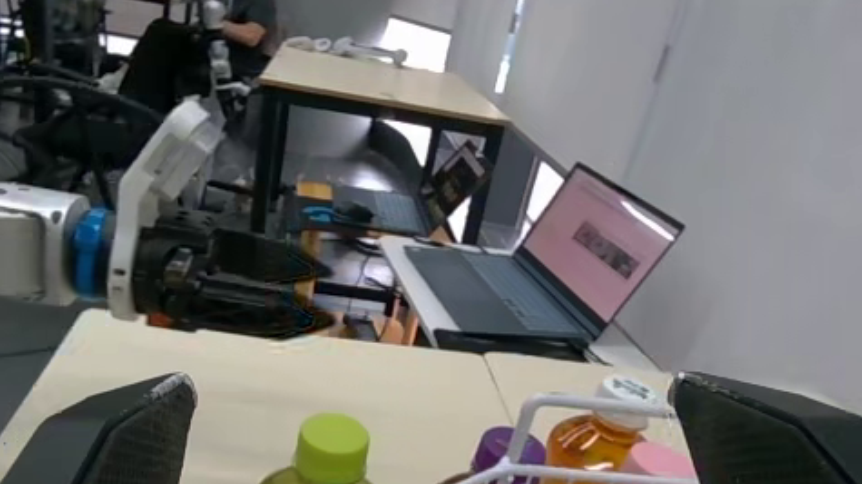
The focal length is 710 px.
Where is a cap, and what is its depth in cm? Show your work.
Location: (331, 443)
Endpoints: (298, 446), (364, 455)
Size in pixels = √((364 - 298)² + (455 - 446)²) = 67 px
Physical size ≈ 2.9 cm
Depth = focal length × physical size / size in pixels = 710 × 2.9 / 67 = 30.7 cm
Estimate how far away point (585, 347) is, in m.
1.07
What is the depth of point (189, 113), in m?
0.35
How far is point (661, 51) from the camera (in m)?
1.35
